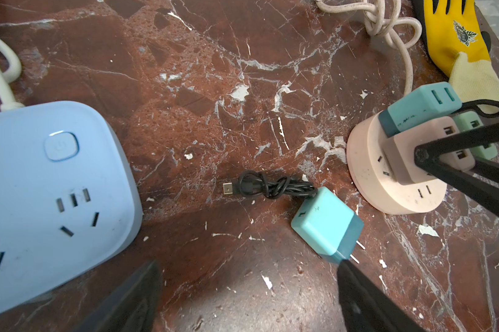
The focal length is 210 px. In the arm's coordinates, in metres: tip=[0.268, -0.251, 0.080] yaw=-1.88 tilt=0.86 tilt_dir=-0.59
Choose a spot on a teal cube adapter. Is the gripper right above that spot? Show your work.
Teal cube adapter: at (433, 100)
Going straight down, the gripper lands at: (220, 256)
Gap right in the image ≈ 0.152 m
Gap up in the image ≈ 0.107 m
Image right, in the arm's axes = (cos(yaw), sin(yaw)) = (cos(-1.88), sin(-1.88)) = (-0.304, -0.953)
Image up, in the arm's axes = (-sin(yaw), cos(yaw)) = (0.953, -0.304)
Move = gap right * image right + gap up * image up = 0.152 * (-0.304, -0.953) + 0.107 * (0.953, -0.304) = (0.056, -0.177) m
New position = tip + move = (0.268, -0.251) + (0.056, -0.177) = (0.324, -0.428) m
Distance to move = sqrt(0.056^2 + (-0.177)^2) = 0.186 m
Lined up (within 0.02 m)? 0.186 >= 0.02, so no
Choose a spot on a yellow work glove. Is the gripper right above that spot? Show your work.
Yellow work glove: at (458, 45)
Going straight down, the gripper lands at: (220, 256)
Gap right in the image ≈ 0.323 m
Gap up in the image ≈ 0.249 m
Image right, in the arm's axes = (cos(yaw), sin(yaw)) = (cos(-1.88), sin(-1.88)) = (-0.304, -0.953)
Image up, in the arm's axes = (-sin(yaw), cos(yaw)) = (0.953, -0.304)
Move = gap right * image right + gap up * image up = 0.323 * (-0.304, -0.953) + 0.249 * (0.953, -0.304) = (0.139, -0.384) m
New position = tip + move = (0.268, -0.251) + (0.139, -0.384) = (0.407, -0.635) m
Distance to move = sqrt(0.139^2 + (-0.384)^2) = 0.408 m
Lined up (within 0.02 m)? 0.408 >= 0.02, so no
